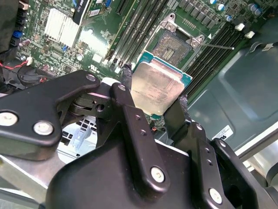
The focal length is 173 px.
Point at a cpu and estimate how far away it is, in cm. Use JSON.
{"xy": [162, 83], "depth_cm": 13.9}
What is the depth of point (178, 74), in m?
0.143
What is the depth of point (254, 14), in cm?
24.0
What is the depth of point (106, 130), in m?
0.100
